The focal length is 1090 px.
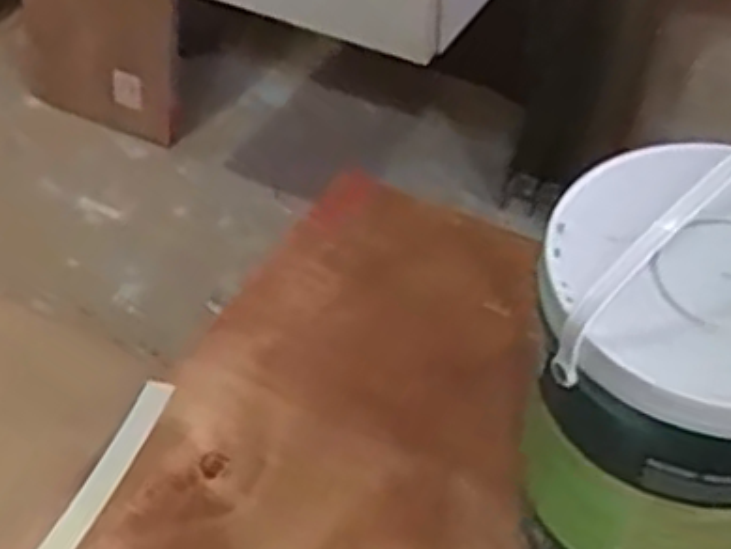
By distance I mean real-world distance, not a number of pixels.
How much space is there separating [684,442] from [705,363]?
36 millimetres

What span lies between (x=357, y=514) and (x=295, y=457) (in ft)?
0.203

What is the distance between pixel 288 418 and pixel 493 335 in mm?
188

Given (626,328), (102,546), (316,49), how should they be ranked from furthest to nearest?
(316,49)
(102,546)
(626,328)

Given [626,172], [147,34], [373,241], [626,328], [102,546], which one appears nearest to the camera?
[626,328]

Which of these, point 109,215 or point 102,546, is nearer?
point 102,546

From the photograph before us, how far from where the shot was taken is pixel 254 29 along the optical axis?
190.4 centimetres

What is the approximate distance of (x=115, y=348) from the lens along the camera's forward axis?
1290mm

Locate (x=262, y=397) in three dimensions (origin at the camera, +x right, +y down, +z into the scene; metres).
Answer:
(-0.072, 0.085, 0.757)

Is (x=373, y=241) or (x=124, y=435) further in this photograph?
(x=373, y=241)

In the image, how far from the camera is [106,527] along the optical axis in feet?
2.237

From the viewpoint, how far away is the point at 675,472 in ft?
1.628

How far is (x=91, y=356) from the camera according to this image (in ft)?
4.191

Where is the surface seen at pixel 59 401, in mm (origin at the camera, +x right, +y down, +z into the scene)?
(-347, 144, 1249)

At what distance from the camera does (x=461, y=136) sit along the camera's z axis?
1751mm

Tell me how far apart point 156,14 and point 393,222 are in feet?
2.054

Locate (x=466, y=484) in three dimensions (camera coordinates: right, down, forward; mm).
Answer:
(66, 136, 700)

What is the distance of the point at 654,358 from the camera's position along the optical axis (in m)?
0.478

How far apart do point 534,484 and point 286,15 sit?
2.727ft

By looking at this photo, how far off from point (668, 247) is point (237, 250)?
38.77 inches

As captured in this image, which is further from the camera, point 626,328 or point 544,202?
point 544,202

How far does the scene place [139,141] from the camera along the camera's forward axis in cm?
163.2

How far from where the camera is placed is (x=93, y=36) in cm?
155.0
